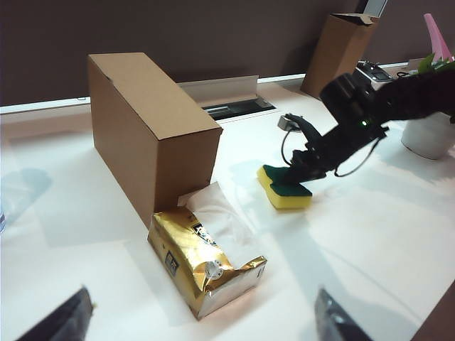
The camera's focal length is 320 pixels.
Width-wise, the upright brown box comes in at 10.2 inches.
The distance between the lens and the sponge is 22.7 inches.
